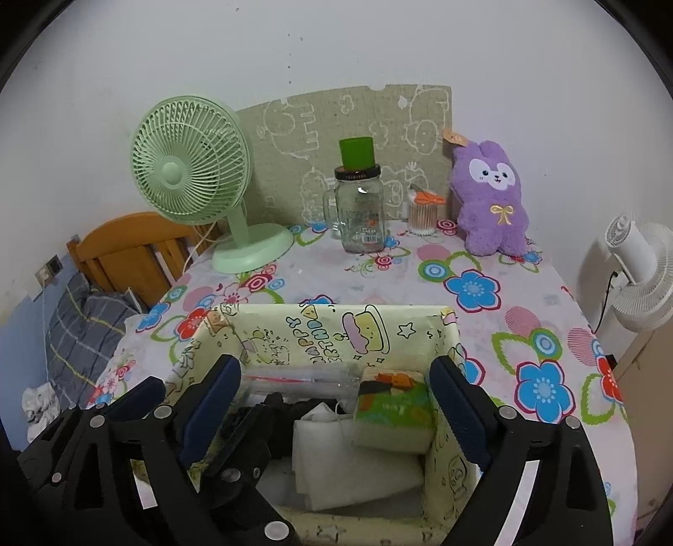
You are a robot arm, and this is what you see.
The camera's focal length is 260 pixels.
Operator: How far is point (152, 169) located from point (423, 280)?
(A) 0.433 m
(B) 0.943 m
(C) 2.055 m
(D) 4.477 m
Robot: (A) 0.433 m
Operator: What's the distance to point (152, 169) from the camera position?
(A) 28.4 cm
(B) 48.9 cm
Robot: (A) 28.4 cm
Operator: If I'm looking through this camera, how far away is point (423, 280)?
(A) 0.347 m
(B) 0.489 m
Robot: (A) 0.347 m
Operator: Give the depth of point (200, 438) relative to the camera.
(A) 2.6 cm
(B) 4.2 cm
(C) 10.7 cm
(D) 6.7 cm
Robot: (D) 6.7 cm
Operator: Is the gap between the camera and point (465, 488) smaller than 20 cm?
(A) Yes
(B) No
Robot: (A) Yes
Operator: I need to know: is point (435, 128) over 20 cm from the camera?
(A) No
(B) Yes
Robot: (B) Yes
